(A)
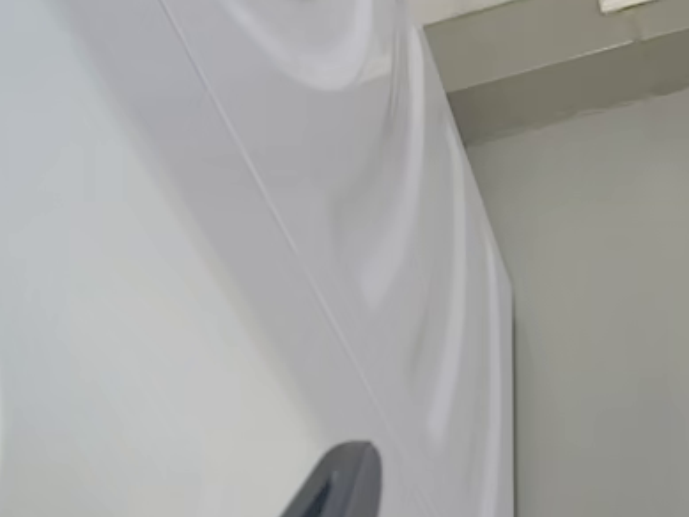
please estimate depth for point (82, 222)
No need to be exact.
0.28 m
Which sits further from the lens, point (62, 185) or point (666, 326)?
point (666, 326)
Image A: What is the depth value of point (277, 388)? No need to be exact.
0.31 m
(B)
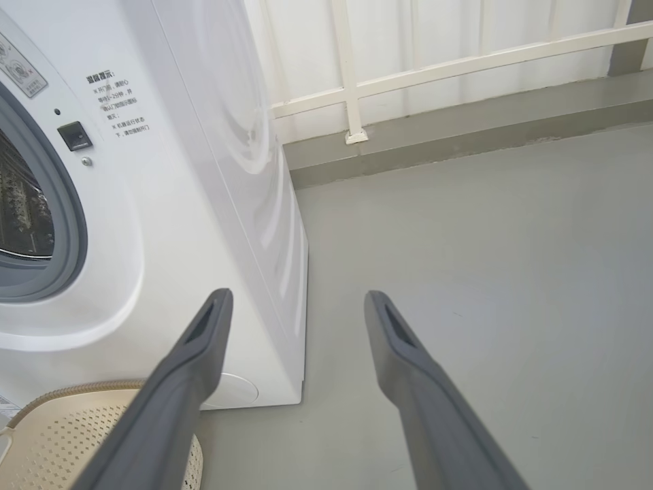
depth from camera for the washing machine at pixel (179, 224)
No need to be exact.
0.29 m
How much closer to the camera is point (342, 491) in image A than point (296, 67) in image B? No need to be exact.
0.90 m
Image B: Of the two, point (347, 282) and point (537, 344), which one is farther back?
point (347, 282)
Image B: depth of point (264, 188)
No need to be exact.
0.47 m
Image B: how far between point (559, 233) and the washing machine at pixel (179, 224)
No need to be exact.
0.71 m
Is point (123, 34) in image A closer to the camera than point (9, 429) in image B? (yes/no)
yes
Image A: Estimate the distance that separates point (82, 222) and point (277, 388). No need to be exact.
0.08 m
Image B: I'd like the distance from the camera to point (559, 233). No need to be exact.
0.70 m
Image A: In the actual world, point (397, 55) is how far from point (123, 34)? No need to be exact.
0.31 m
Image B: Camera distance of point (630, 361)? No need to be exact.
0.48 m
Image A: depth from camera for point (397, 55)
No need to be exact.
0.55 m
